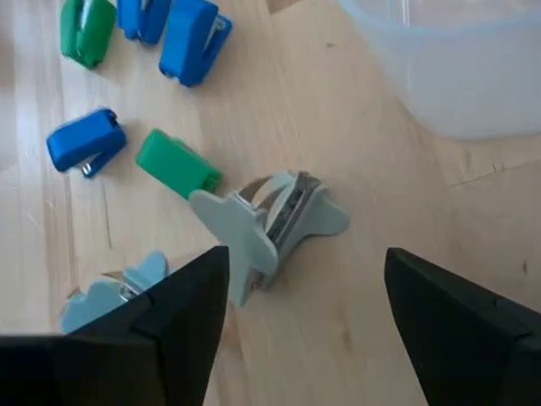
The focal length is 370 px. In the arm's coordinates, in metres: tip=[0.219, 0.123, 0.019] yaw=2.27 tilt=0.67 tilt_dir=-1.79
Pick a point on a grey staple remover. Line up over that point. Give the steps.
Grey staple remover: pixel (271, 223)
Spot straight below the gripper: (344, 264)
Gap right in the picture ≈ -0.024 m
Gap up in the picture ≈ 0.015 m
Picture right, in the arm's axes = (cos(yaw), sin(yaw)) = (cos(2.27), sin(2.27)) = (-0.644, 0.765)
Picture up, in the arm's axes = (-sin(yaw), cos(yaw)) = (-0.765, -0.644)
Move = gap right × picture right + gap up × picture up = -0.024 × (-0.644, 0.765) + 0.015 × (-0.765, -0.644) = (0.004, -0.028) m
New position = tip + move = (0.219, 0.123) + (0.004, -0.028) = (0.223, 0.095) m
Length of the move = √(0.004² + (-0.028)²) = 0.028 m
Lined up already (within 0.02 m)? 0.028 ≥ 0.02, so no
